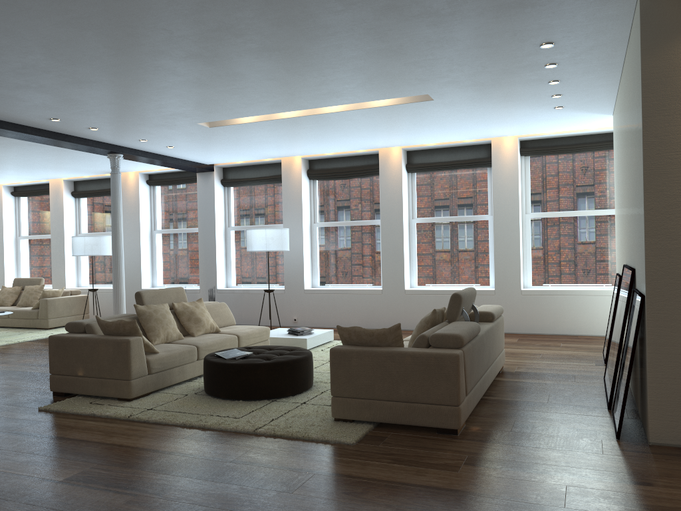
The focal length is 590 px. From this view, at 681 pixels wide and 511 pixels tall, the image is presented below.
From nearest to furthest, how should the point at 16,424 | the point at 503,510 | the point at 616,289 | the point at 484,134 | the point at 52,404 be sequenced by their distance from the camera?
1. the point at 503,510
2. the point at 16,424
3. the point at 52,404
4. the point at 616,289
5. the point at 484,134

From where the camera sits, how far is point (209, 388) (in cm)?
542

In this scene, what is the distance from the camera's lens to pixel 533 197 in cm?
928

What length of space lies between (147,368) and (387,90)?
366 cm

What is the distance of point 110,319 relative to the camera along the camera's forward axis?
20.1 ft

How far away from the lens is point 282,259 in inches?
432

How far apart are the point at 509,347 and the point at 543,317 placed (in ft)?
4.54

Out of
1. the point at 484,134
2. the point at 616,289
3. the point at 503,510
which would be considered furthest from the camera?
the point at 484,134

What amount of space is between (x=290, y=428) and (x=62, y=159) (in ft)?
25.1

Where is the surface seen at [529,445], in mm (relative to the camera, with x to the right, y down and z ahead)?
(1266, 1271, 3947)

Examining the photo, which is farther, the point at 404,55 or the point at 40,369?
the point at 40,369

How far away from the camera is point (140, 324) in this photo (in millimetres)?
6292

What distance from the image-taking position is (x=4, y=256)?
13.3 meters

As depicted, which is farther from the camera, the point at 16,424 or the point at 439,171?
the point at 439,171

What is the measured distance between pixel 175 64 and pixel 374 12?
196cm

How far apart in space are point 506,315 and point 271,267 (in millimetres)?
4387

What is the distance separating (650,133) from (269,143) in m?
6.03

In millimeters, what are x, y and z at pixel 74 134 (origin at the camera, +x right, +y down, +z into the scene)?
(-3583, -1637, 7953)

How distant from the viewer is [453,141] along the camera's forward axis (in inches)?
361

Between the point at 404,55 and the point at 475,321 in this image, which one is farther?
the point at 475,321

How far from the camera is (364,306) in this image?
1000 centimetres

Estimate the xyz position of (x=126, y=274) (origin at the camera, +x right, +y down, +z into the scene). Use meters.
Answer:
(-4.35, 0.38, 11.97)

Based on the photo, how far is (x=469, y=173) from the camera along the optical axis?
9.66 metres
